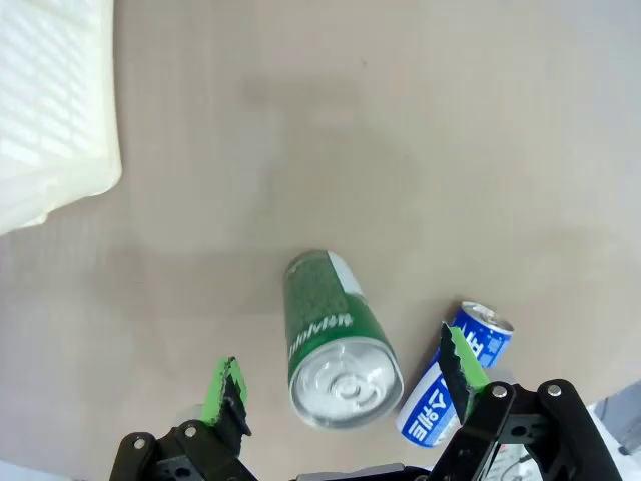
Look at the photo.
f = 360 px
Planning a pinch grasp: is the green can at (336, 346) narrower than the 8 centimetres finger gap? yes
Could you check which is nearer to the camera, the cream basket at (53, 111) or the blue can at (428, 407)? the cream basket
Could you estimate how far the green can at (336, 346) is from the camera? 14.6 centimetres
